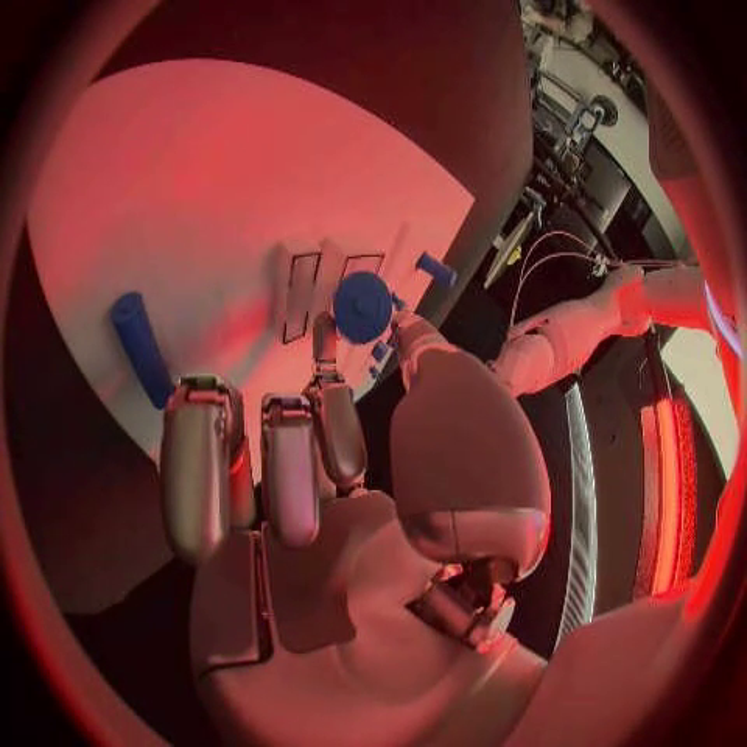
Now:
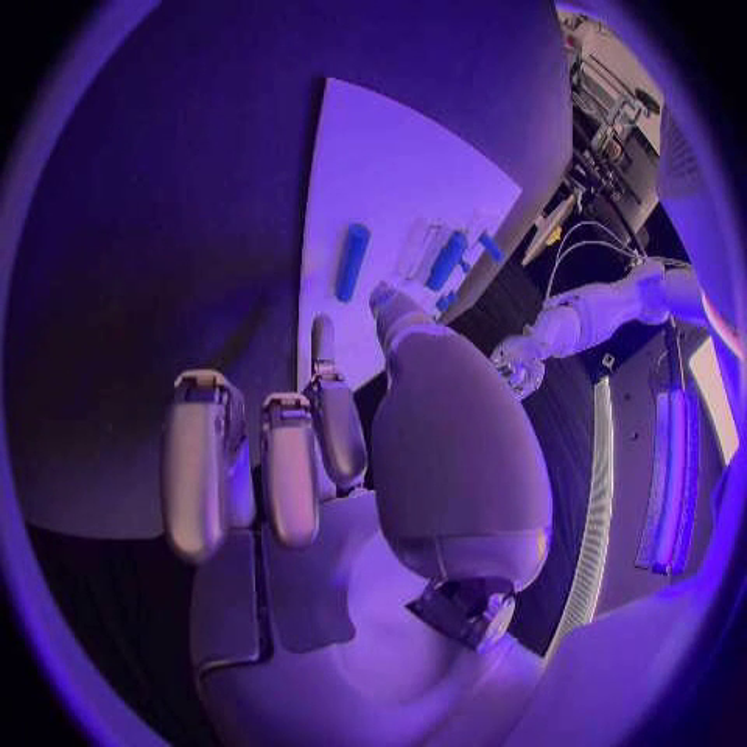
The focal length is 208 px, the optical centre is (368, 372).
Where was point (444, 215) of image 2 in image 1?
[341, 234]
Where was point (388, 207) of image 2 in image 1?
[200, 242]
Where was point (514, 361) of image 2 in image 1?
hidden
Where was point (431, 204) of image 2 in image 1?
[305, 218]
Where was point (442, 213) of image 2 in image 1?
[337, 231]
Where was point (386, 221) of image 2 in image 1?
[209, 265]
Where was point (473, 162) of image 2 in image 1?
[381, 142]
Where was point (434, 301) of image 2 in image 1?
[368, 349]
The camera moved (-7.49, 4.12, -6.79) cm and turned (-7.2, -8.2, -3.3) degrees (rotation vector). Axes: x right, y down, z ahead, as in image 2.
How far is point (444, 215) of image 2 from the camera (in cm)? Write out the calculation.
In image 1: (341, 234)
Lens distortion: too large to triangulate
Estimated depth ≈ 18.7 cm
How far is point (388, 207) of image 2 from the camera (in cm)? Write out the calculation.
In image 1: (200, 242)
Lens distortion: too large to triangulate
Estimated depth ≈ 13.7 cm
